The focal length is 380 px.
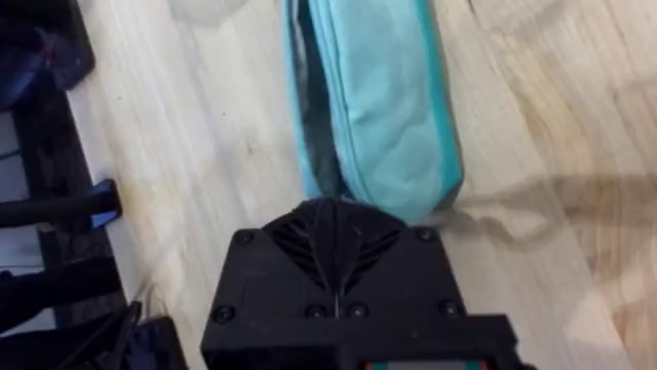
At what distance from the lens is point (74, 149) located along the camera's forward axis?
206.3 centimetres

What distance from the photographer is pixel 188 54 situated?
36.8 centimetres

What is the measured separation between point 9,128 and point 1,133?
0.046m

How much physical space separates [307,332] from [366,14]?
155mm

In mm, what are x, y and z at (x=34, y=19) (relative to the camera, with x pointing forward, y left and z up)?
(431, 343, 185)

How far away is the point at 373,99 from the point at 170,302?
0.334m

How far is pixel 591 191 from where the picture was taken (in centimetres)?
22.3

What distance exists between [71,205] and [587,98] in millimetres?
470

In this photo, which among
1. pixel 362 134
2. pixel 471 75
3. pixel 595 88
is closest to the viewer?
pixel 362 134

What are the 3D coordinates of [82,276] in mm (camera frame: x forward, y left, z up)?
(1471, 982, -382)

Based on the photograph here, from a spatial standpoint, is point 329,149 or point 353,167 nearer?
point 353,167

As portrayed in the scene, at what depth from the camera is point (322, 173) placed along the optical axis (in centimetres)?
22.2

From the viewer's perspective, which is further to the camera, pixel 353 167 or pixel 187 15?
pixel 187 15

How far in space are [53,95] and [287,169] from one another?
2.402 meters

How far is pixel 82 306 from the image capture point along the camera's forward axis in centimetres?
199.4

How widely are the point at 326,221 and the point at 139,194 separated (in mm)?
324

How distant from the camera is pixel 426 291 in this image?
0.434ft

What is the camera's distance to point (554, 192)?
232 millimetres

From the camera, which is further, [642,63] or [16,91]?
[16,91]

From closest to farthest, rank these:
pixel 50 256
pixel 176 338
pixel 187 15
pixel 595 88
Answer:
pixel 595 88 < pixel 187 15 < pixel 176 338 < pixel 50 256

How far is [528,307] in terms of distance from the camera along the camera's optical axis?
243 mm

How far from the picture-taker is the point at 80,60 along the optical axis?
0.431 meters

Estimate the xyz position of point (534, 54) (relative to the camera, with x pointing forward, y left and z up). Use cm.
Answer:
(23.3, -12.5, 7.7)
